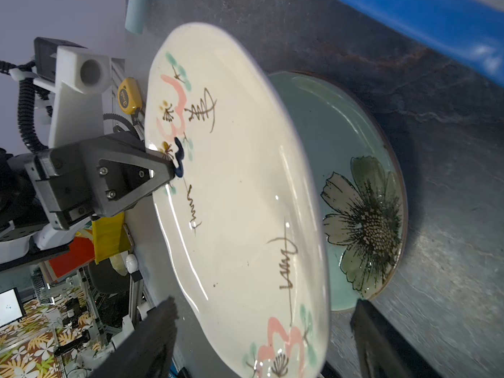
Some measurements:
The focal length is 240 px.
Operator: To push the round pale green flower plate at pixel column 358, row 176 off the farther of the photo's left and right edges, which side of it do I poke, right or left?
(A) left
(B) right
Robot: (B)
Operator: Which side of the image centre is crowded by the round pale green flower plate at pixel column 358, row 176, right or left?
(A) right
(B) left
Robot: (A)
